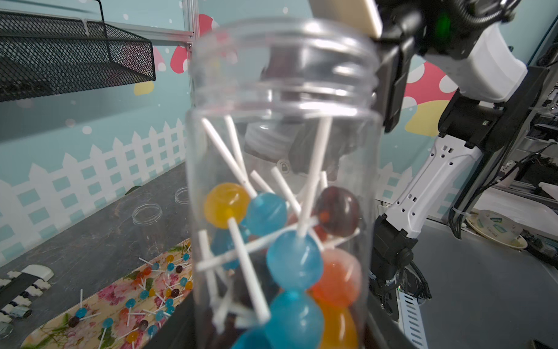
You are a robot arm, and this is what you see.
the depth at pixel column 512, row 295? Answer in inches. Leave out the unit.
20
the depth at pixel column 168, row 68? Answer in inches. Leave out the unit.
28
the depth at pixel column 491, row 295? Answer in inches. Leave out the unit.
20
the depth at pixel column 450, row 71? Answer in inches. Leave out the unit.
9
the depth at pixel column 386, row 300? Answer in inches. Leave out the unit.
18
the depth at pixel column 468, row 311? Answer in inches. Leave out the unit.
18
